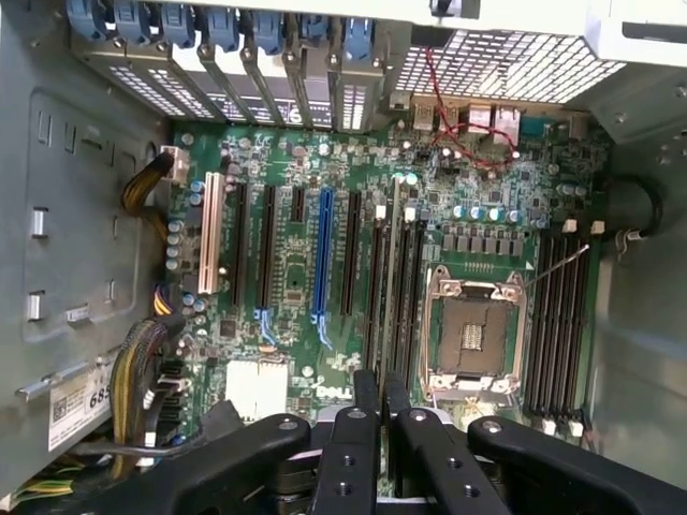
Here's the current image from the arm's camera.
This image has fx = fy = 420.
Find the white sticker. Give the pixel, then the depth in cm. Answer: (79, 403), 23 centimeters
